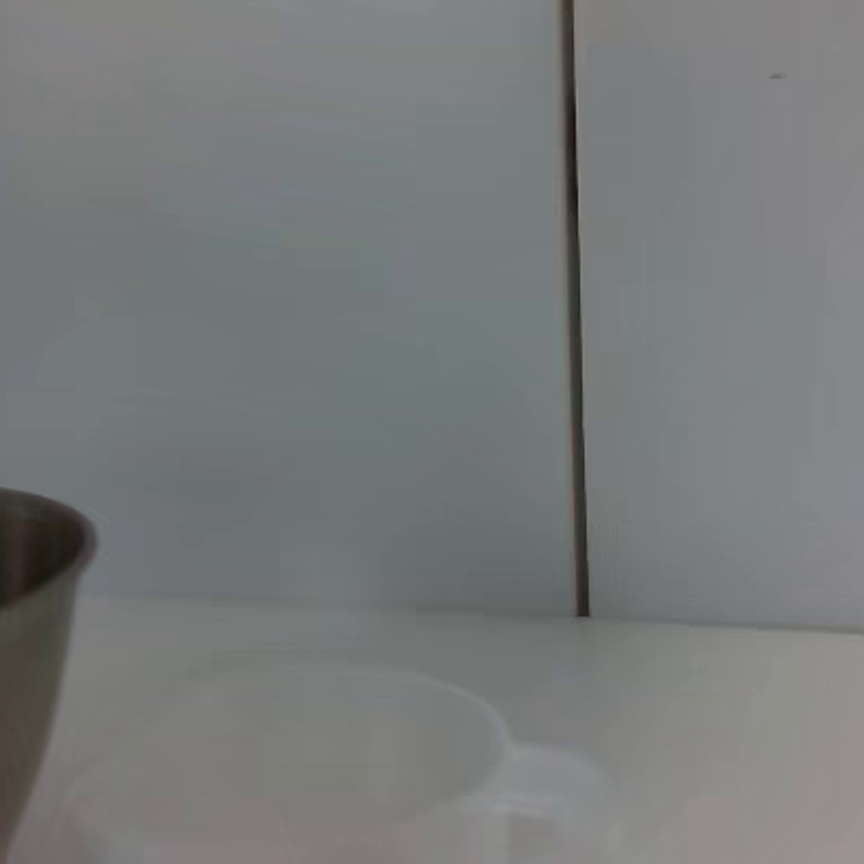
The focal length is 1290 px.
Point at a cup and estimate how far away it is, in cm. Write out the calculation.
Location: (284, 762)
Edge pixels: (99, 764), (587, 764)
Apparent size = 587 − 99 = 488 px
Actual size ≈ 15.2 cm
Depth = focal length × actual size ÷ apparent size = 1290 × 15.2 ÷ 488 = 40.2 cm
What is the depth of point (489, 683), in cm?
46.9
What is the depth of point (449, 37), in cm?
50.4
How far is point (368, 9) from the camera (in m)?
0.510
